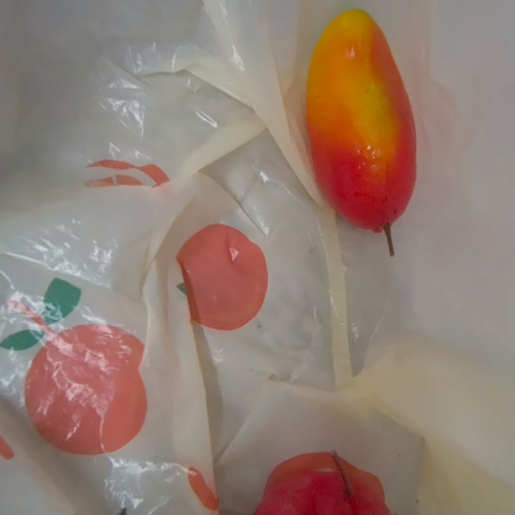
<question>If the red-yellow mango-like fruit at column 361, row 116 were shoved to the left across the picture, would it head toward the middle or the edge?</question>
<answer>the middle</answer>
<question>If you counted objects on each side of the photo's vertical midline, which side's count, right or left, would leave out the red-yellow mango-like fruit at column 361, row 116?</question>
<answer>left</answer>
